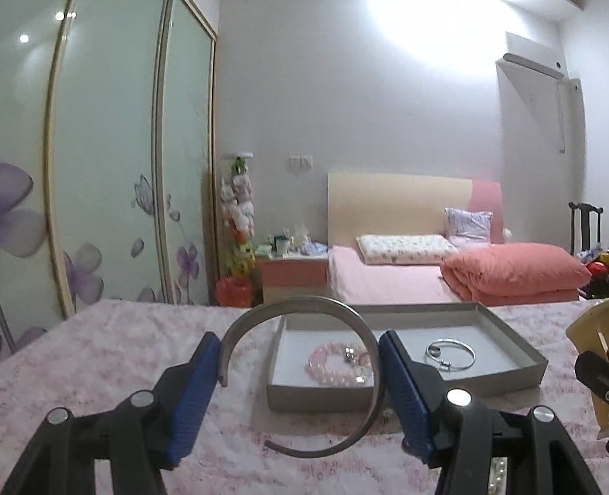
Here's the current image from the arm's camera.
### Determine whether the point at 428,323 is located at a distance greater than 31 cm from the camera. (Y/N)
Y.

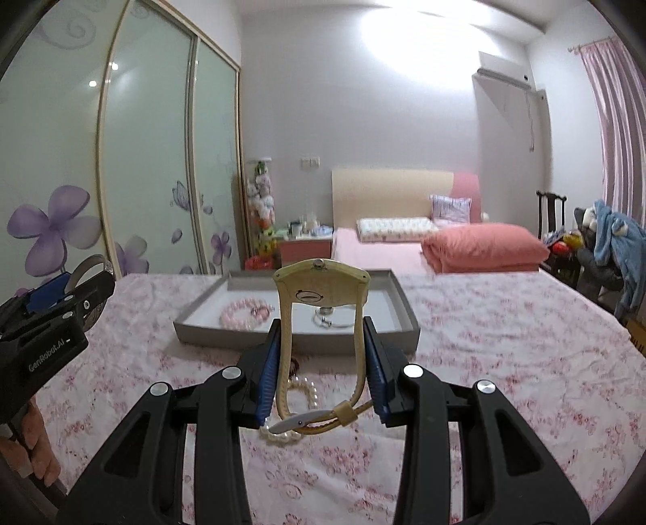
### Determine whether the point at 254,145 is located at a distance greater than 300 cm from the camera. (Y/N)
N.

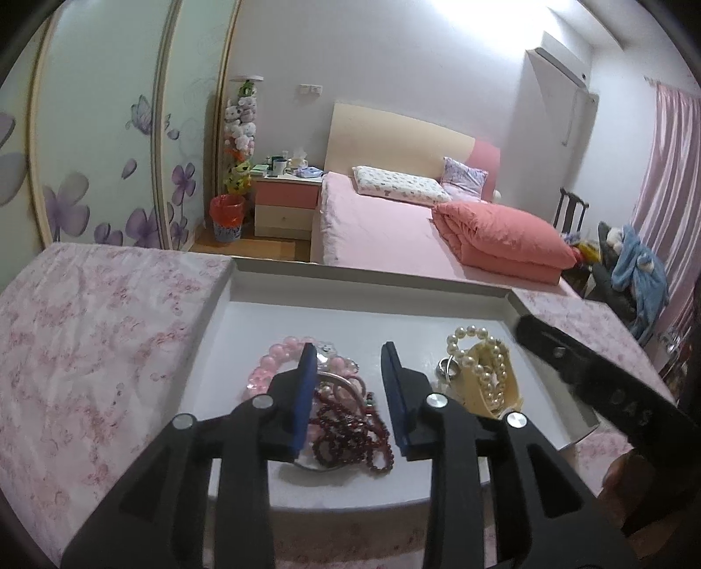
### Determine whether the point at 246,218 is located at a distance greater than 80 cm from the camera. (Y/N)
Y.

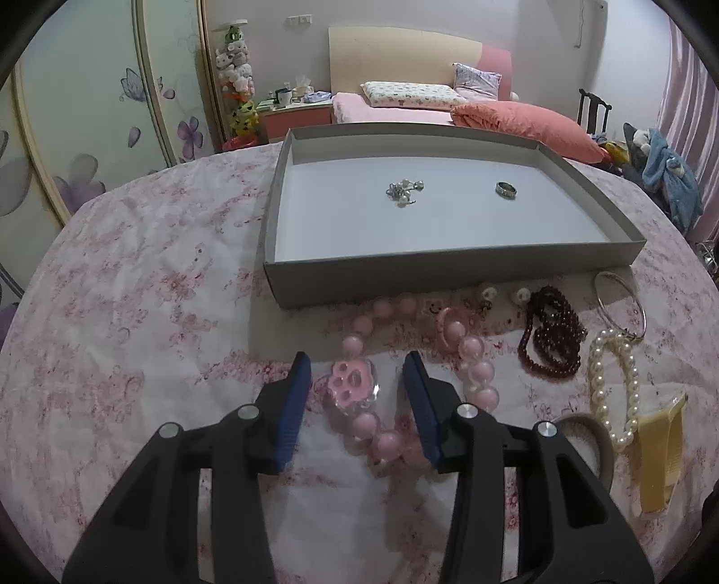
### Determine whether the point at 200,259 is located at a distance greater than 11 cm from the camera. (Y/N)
Y.

